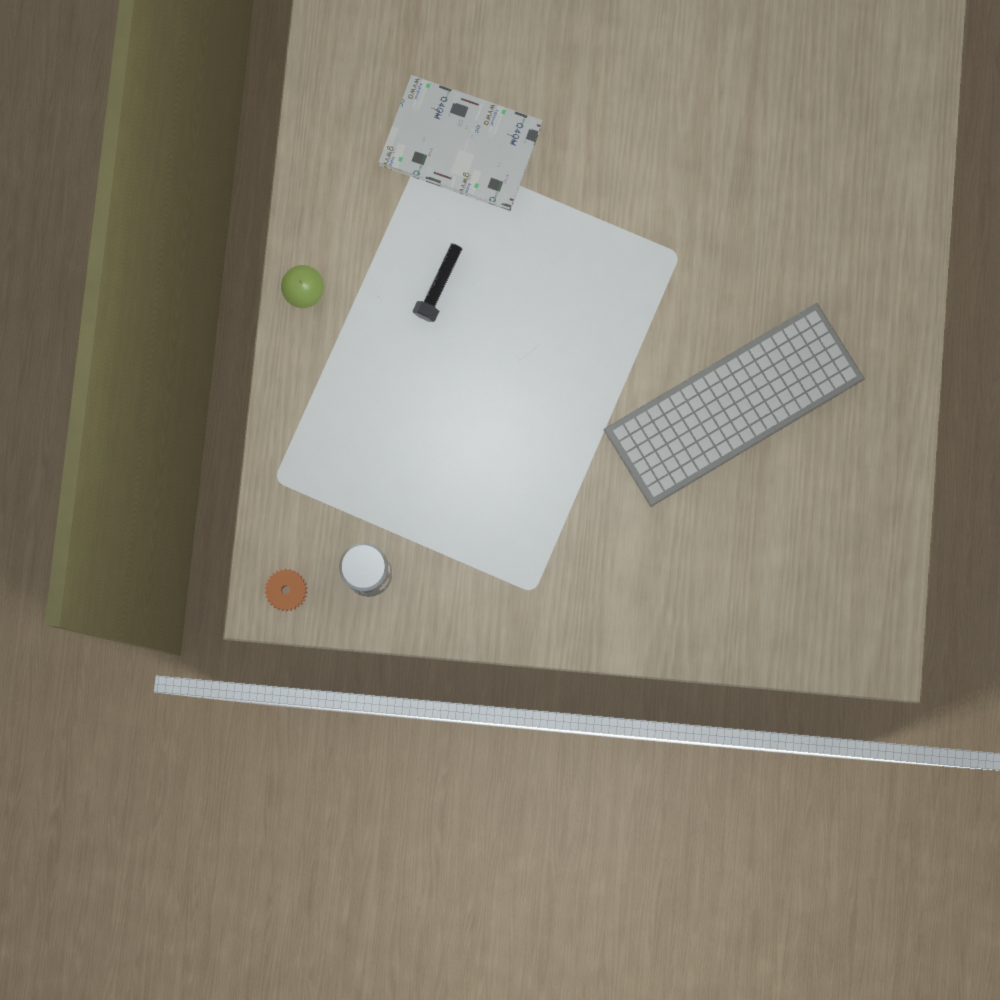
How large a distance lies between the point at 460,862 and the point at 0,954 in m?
0.832

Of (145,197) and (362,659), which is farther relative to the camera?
(362,659)

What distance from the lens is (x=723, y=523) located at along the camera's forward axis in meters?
2.744

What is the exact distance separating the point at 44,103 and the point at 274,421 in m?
1.183

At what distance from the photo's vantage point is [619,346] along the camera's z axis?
2.773 m

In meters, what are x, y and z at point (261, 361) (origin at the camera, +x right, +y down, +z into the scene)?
(-0.343, -0.199, 2.773)

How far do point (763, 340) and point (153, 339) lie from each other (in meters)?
0.939

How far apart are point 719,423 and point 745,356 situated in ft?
0.342

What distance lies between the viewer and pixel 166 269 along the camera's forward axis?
3.033 metres

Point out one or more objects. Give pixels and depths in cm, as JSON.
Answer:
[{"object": "book", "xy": [460, 142], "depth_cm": 279.1}, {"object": "keyboard", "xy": [733, 404], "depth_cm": 274.8}]

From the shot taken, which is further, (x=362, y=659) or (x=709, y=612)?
(x=362, y=659)

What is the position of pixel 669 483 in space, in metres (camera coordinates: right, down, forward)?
(0.240, -0.023, 2.732)

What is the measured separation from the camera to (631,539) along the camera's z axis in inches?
107.92

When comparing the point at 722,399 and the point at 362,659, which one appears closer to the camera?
the point at 722,399

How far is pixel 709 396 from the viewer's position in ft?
9.011

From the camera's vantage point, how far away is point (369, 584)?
2.612 metres

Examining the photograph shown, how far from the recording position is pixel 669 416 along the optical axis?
2.743 meters

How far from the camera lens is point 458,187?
278.3 centimetres
